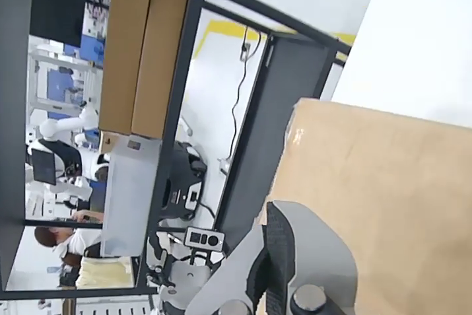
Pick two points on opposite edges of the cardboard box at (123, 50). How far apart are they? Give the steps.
Physical size ≈ 6.1 cm
Edges: (106, 48), (141, 52)
Size in pixels = sqrt((141 - 106)^2 + (52 - 48)^2) = 35 px
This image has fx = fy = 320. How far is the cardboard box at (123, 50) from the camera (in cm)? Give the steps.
Distance = focal length * physical size / size in pixels = 320 * 6.1 / 35 = 55.8 cm
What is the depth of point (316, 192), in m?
0.213
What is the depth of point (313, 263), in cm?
9.2
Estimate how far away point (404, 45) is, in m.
0.363
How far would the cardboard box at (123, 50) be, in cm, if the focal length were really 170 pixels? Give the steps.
Distance = focal length * physical size / size in pixels = 170 * 6.1 / 35 = 29.6 cm
